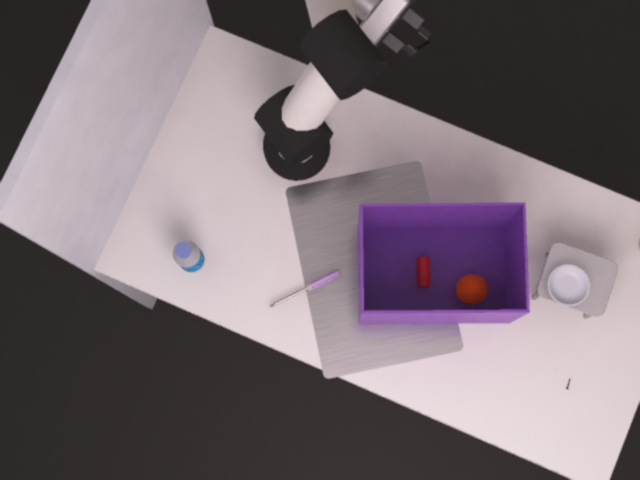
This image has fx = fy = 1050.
How far off is the bottle at (188,256) from whoever took this picture (centimeters)?

199 cm

At what distance from the camera does the screwdriver at (313,285) appear (centimeters)?

208 cm

Tell me which of the cylinder at (423,272) and the spot at (370,421) sits nearer to the lens.

the cylinder at (423,272)

Estimate the distance from the camera to the bowl at (568,285). In centimeters, please.

199 cm

At what distance from the camera does the spot at (276,447) appear (centimeters)?

273 cm

390 cm: is the spot at (430,279) farther than that from the camera?

no

Estimate how far the spot at (430,279) lies from the spot at (439,389) in the physical scene. In centimeters, please.

22 cm

Calculate the distance from the bowl at (568,285) to the spot at (276,447). In centimeters, please.

105 cm

